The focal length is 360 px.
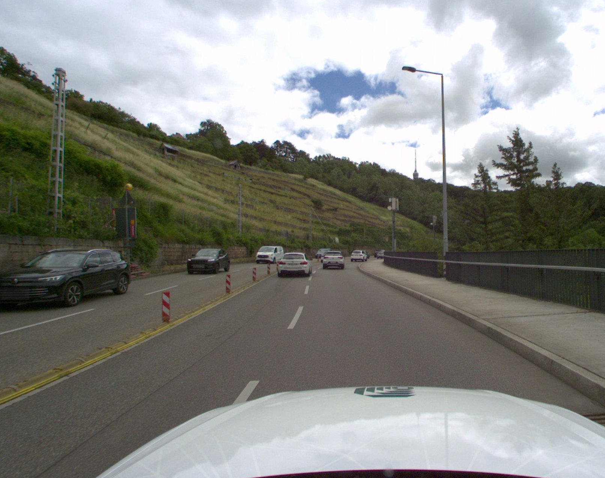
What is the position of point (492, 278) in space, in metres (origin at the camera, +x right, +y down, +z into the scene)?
(6.45, 1.32, 11.24)

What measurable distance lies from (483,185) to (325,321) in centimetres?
2636

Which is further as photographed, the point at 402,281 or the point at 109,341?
the point at 402,281

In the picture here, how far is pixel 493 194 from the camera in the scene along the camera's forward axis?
28.4m

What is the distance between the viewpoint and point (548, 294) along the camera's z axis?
319 inches

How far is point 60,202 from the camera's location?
1770 centimetres

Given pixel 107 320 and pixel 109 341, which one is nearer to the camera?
pixel 109 341

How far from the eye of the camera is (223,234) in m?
36.8

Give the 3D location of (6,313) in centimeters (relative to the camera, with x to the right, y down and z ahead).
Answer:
(-750, 196, 1142)

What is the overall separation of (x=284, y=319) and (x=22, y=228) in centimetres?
1104

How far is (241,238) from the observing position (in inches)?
1694

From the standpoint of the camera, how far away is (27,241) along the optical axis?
14753 millimetres

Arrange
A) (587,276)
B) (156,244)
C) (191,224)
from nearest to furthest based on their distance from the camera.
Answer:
1. (587,276)
2. (156,244)
3. (191,224)

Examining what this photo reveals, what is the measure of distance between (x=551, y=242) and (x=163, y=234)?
24.6 meters

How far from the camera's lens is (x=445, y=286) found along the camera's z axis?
12528 millimetres

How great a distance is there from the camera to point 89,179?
27.1 metres

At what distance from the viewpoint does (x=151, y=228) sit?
87.4ft

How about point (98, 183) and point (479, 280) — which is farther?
point (98, 183)

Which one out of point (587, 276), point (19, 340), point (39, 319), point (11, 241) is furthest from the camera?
point (11, 241)

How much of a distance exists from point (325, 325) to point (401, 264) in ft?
62.3

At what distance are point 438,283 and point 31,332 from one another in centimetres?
1213

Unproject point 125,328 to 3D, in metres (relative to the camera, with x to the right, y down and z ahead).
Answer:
(-3.53, 1.86, 8.52)

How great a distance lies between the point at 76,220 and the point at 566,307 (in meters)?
18.4
